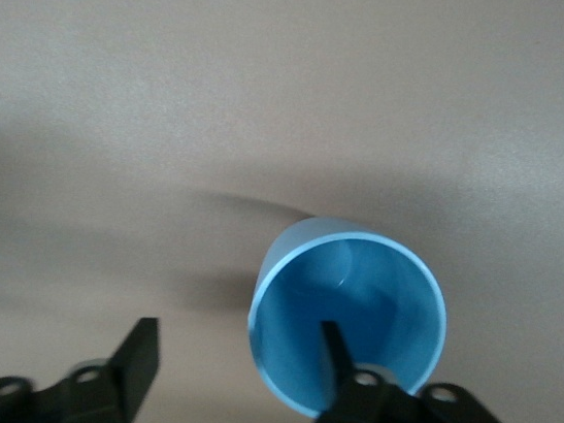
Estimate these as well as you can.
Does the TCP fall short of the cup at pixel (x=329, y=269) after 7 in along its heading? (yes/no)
No
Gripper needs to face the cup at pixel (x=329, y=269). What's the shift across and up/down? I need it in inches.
2.1 in right, then 0.3 in up
